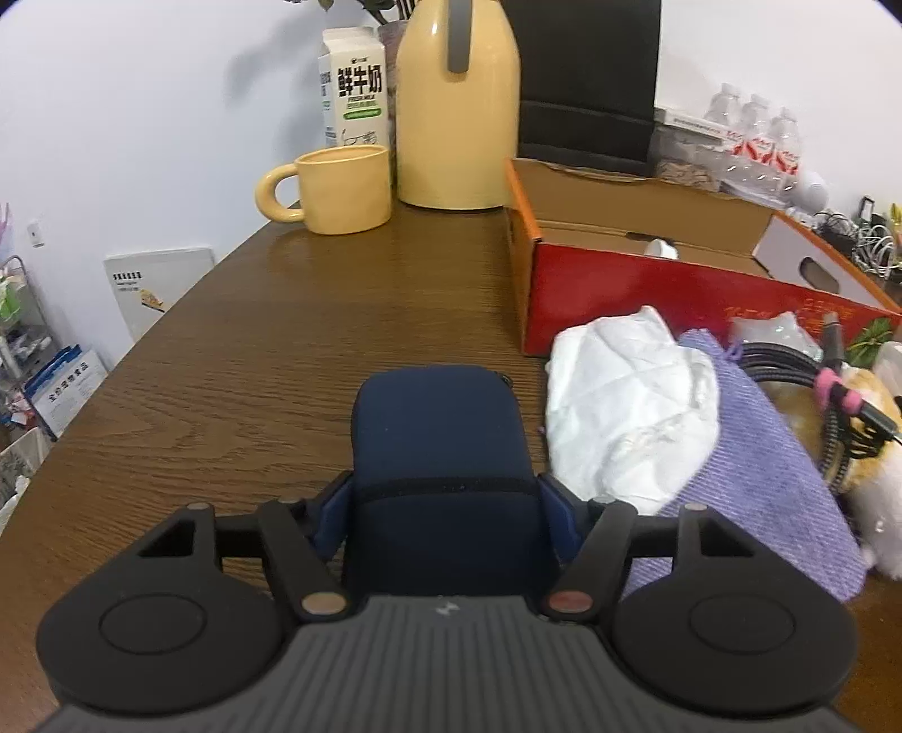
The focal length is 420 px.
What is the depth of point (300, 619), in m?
0.055
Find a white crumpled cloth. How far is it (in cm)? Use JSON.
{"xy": [626, 406], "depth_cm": 16.3}
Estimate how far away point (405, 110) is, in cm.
38.4
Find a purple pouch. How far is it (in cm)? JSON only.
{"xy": [766, 474], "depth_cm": 12.5}
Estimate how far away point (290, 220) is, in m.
0.400
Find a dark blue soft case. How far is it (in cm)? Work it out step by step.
Location: (440, 440)
Edge pixels: (349, 485), (536, 478)
Span in pixels = sqrt((536 - 349)**2 + (485 - 478)**2) = 187 px
Actual span ~ 6.2 cm
Distance = focal length * actual span / span in pixels = 420 * 6.2 / 187 = 13.9 cm
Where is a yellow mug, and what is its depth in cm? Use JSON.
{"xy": [338, 189], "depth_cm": 35.6}
